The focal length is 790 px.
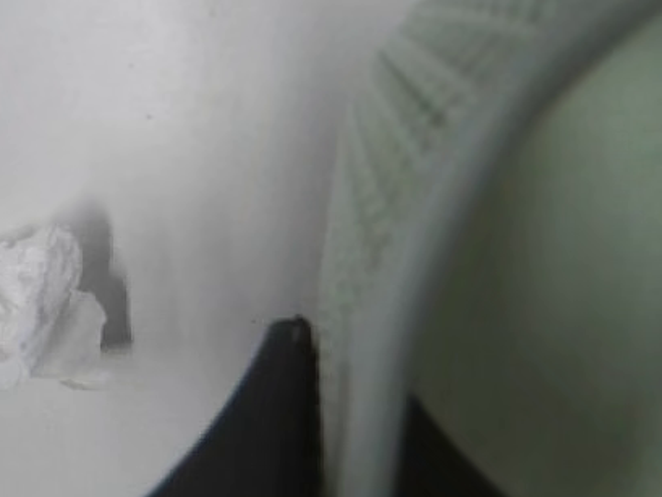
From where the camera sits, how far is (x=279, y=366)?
0.10 metres

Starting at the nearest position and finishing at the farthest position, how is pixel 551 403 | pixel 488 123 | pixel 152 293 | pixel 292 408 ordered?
pixel 292 408, pixel 488 123, pixel 551 403, pixel 152 293

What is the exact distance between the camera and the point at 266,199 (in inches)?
8.31

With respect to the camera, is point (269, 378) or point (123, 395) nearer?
point (269, 378)

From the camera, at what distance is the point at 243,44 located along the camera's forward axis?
0.652ft

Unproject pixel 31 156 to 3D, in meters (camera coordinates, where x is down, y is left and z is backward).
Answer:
(-0.024, 0.077, -0.202)

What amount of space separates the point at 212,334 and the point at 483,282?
80 mm

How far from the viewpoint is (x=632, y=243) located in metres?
0.18

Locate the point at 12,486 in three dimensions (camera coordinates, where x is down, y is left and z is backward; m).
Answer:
(0.066, 0.089, -0.228)

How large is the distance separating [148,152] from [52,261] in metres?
0.04

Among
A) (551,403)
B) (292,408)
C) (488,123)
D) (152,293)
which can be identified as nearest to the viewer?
(292,408)

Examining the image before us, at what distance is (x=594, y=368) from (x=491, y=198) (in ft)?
0.16

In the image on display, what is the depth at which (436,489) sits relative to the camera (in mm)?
78

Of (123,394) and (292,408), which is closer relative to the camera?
(292,408)

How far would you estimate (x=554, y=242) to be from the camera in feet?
0.58

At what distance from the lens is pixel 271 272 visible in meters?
0.22

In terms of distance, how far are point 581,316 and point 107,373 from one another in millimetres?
125

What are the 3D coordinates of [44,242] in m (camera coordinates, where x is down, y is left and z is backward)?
(-0.002, 0.068, -0.189)

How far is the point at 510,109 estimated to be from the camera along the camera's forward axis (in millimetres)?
167

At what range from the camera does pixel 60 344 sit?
0.641 feet

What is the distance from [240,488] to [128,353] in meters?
0.15

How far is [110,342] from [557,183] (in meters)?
0.12
